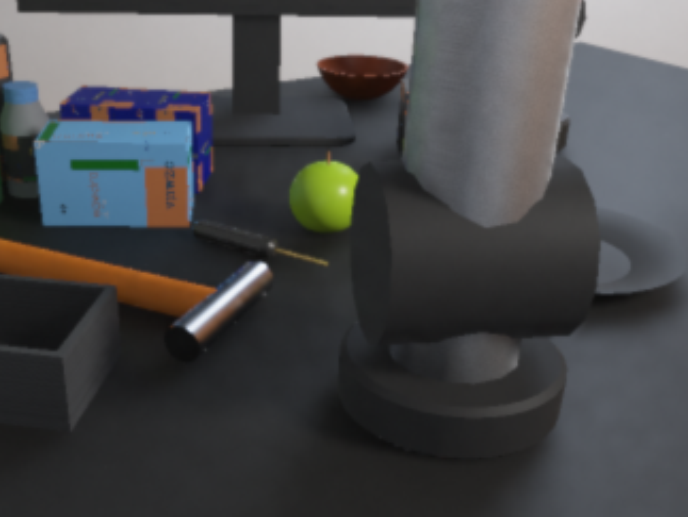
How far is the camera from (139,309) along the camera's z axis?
0.655m

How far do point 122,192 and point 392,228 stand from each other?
0.374 meters

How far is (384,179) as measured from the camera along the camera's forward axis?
1.599ft

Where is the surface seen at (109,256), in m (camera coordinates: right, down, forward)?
(-0.188, -0.002, 0.735)

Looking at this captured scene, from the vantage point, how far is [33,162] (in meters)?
0.830

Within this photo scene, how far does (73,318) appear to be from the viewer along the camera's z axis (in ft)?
1.920

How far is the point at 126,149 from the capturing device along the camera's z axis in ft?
2.503

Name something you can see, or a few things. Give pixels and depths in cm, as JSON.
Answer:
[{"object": "screwdriver", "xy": [241, 241], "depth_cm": 74.5}, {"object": "bowl", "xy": [361, 84], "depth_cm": 116.0}, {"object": "bottle", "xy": [20, 137], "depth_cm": 81.8}]

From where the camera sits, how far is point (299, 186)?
774 millimetres

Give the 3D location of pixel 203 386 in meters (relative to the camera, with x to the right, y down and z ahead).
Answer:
(-0.088, 0.080, 0.567)

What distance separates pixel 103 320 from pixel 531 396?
258mm

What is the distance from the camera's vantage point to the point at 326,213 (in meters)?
0.767

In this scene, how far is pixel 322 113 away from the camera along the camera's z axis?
109.7 centimetres
